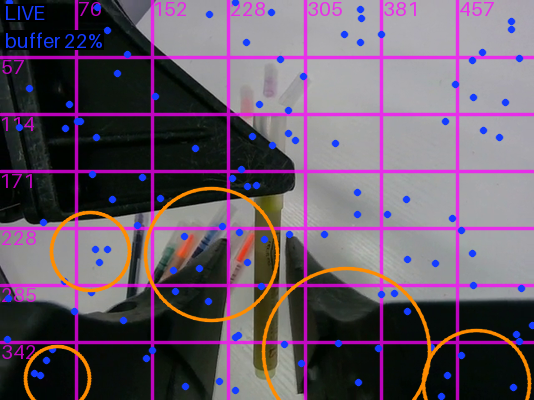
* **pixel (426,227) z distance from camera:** 0.273 m
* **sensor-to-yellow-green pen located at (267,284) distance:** 0.141 m
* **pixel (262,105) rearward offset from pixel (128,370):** 0.329 m
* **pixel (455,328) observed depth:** 0.033 m
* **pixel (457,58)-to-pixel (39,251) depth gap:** 0.128 m
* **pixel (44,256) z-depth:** 0.432 m
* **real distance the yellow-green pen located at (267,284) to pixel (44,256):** 0.417 m
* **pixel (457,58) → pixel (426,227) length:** 0.169 m
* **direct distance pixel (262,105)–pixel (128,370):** 0.357 m
